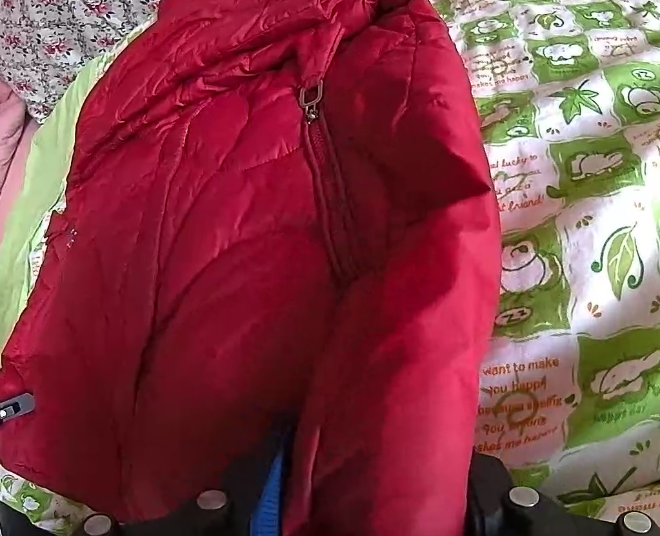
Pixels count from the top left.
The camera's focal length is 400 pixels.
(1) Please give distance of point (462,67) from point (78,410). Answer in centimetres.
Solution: 33.7
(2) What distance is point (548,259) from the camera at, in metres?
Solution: 0.127
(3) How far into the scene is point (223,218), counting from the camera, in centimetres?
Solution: 22.2
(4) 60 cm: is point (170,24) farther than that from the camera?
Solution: No
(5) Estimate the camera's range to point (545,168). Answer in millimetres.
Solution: 147
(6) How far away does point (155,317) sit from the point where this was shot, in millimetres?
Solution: 235
